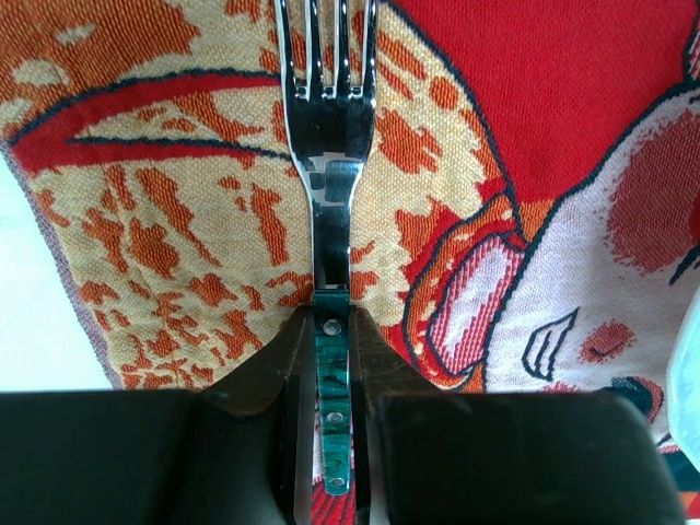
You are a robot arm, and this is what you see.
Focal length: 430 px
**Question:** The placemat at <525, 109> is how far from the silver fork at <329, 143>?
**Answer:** 52 millimetres

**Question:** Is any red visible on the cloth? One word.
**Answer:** Yes

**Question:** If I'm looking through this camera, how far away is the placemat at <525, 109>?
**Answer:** 112 millimetres

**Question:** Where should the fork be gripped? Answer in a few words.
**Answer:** By the handle, away from the tines.

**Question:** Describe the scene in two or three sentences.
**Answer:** A black two-fingered gripper is positioned around the handle of a metal fork with a green handle. The fork is over a colorful woven cloth with red, orange, cream and white cartoon-like patterns. A white surface shows at the left, and part of a pale, translucent object is at the right edge.

